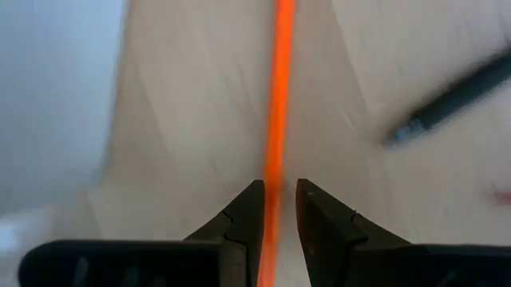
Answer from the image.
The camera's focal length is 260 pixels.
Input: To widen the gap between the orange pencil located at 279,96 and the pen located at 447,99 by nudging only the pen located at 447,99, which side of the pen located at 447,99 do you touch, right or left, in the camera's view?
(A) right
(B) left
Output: B
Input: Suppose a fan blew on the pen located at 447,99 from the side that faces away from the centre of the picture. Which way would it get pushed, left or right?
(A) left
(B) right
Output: A
